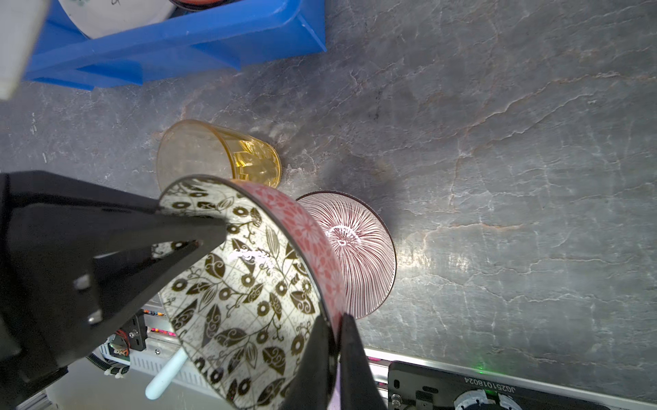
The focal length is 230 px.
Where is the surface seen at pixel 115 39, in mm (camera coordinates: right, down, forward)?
(-173, -117, 183)

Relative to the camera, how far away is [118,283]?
4.63 inches

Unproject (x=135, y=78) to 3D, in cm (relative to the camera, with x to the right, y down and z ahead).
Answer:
(-24.0, -13.6, 28.0)

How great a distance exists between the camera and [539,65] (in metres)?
0.183

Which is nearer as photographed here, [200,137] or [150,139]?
[200,137]

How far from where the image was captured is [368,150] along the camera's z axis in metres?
0.234

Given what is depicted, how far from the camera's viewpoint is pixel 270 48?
215 millimetres

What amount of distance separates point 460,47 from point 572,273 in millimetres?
207

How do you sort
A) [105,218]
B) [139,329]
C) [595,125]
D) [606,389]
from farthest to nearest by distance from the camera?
[139,329] > [606,389] > [595,125] > [105,218]

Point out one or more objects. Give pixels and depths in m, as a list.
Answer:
- pink-ribbed bowl (355, 248): 0.216 m
- dark leafy bowl (248, 284): 0.156 m

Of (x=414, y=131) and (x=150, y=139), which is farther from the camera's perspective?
(x=150, y=139)

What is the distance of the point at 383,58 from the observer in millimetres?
216

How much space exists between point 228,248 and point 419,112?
19.4 centimetres

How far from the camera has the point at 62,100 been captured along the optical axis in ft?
1.204

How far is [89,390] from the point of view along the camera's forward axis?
483 millimetres

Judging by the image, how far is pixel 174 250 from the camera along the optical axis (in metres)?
0.136

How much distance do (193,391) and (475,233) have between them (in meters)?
0.484

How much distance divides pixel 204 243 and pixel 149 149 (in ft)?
0.917
